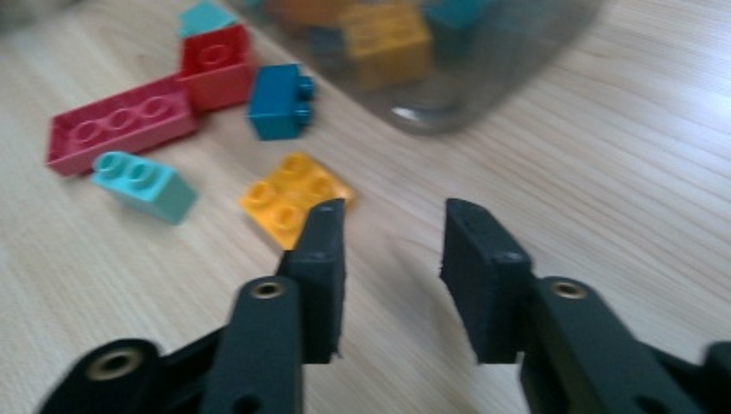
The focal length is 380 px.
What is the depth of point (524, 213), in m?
0.13
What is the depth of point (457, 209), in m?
0.09
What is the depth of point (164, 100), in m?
0.17
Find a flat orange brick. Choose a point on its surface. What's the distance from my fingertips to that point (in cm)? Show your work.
Where the fingertips would meet: pixel (394, 228), depth ~ 11.2 cm
Flat orange brick: pixel (290, 197), depth ~ 14.0 cm
Forward = object depth - fingertip depth = 14.0 - 11.2 = 2.8 cm
Right of the fingertips ~ -3.6 cm
Down from the fingertips ~ -1.0 cm
Total distance = sqrt(forward**2 + right**2 + down**2) = sqrt(2.8**2 + (-3.6)**2 + (-1.0)**2) = 4.7 cm
